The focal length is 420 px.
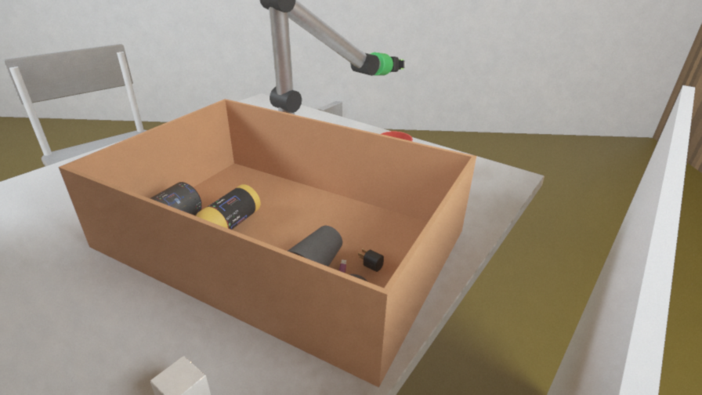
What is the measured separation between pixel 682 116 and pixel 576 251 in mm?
1494

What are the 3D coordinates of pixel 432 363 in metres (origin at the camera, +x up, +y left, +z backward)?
(-0.580, -0.287, -1.487)

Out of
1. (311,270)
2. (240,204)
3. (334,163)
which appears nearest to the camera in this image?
(311,270)

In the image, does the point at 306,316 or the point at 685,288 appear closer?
the point at 306,316

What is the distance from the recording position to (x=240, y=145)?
1047mm

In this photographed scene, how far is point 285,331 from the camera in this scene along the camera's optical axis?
0.609 metres

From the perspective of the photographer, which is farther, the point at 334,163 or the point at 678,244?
the point at 678,244

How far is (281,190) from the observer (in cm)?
97.9

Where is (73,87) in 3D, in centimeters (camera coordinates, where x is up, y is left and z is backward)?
(45.2, 114.1, -174.4)

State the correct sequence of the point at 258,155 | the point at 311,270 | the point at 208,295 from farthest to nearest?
the point at 258,155
the point at 208,295
the point at 311,270

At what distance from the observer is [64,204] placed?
0.917 metres

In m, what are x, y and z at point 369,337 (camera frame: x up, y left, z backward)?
(-0.173, -0.023, -0.524)

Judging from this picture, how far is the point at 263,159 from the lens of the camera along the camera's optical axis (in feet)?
3.385

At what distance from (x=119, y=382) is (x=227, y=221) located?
320mm

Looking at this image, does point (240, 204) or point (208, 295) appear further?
point (240, 204)

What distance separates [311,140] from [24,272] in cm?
57.7

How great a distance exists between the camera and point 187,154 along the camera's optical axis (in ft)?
3.092

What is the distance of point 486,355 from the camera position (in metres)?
1.519

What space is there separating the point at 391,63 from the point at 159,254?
3.084ft

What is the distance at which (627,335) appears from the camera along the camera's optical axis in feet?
1.065

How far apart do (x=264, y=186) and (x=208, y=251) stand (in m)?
0.397

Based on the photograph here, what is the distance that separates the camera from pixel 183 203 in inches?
32.51

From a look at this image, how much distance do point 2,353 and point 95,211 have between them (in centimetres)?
23.8
